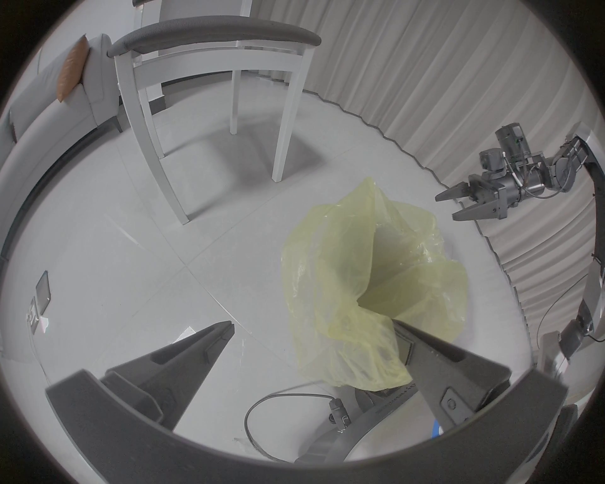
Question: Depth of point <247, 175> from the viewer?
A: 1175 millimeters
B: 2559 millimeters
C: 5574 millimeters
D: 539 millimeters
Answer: D

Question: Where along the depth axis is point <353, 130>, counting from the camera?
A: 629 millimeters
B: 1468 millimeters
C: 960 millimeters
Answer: C

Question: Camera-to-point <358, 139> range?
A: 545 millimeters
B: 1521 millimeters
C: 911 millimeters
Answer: C

